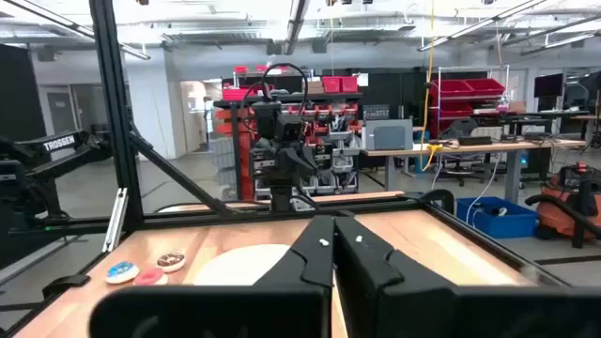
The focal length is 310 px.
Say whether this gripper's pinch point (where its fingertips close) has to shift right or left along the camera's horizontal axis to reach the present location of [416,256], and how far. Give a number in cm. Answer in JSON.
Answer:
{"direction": "right", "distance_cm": 18.9}

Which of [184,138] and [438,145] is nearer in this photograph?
[438,145]

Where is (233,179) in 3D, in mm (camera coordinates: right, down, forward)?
(-584, 81, 2592)

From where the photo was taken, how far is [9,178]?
0.582 metres

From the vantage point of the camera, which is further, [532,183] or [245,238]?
[532,183]

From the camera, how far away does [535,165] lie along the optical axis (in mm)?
3440

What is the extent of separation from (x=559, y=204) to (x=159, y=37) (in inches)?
201.57

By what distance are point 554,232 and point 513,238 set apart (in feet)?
0.923

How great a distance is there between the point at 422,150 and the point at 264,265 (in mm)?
2006

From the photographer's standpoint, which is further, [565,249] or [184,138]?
[184,138]

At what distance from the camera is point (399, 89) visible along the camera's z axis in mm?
3811

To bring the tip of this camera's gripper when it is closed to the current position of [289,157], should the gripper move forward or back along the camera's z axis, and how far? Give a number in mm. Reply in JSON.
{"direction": "forward", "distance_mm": 453}

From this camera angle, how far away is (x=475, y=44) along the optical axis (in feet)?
15.643

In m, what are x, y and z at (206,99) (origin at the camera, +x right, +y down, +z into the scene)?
(-1.529, -1.122, 4.840)

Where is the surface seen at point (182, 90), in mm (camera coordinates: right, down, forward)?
(-1884, -1258, 4781)

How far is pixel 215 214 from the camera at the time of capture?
75.6 centimetres

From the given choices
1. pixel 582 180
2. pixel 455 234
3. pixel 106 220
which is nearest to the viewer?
pixel 455 234

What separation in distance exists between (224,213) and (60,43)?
5.197 m

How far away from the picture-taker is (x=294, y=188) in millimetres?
778

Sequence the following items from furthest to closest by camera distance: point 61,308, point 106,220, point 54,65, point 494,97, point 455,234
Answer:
1. point 54,65
2. point 494,97
3. point 106,220
4. point 455,234
5. point 61,308

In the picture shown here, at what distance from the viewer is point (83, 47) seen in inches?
172.23

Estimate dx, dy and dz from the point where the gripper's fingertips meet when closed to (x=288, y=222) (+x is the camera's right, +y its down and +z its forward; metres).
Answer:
(-0.042, 0.104, 0.610)

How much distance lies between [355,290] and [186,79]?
521.4 cm

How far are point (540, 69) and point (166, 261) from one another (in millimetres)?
5989

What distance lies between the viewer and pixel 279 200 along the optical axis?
73.8 centimetres

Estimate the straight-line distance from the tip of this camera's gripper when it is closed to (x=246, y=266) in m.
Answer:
0.436

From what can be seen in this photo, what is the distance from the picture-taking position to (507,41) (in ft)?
15.296
